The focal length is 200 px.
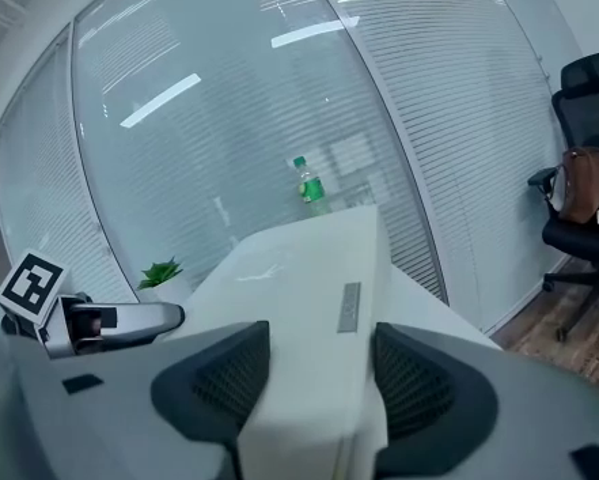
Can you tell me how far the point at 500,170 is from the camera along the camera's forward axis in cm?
55.5

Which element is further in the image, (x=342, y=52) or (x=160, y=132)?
(x=160, y=132)

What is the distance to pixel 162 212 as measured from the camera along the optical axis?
61.9cm

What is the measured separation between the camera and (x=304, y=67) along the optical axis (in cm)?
51.4

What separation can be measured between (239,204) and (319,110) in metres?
0.377

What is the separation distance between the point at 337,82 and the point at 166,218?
69.9 cm

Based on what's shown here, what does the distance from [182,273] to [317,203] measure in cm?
41.5

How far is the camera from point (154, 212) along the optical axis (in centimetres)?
61.9

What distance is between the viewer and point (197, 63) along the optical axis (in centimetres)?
50.9

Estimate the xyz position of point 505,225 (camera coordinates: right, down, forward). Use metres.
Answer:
(0.857, -0.050, 0.609)

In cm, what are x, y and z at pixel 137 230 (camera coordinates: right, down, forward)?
(-56.9, -2.6, 63.2)

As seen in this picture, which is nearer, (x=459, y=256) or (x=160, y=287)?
(x=160, y=287)

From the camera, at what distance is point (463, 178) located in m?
0.571

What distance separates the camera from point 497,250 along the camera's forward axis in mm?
635

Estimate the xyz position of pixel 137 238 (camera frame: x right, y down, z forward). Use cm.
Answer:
(-57.4, 0.2, 63.8)

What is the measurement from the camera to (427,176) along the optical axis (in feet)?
1.885

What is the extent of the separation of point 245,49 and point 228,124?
26.4 centimetres

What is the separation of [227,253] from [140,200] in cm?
35.9

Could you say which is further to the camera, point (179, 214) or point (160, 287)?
point (179, 214)

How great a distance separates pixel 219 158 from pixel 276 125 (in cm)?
19.9

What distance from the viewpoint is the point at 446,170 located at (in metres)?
0.567
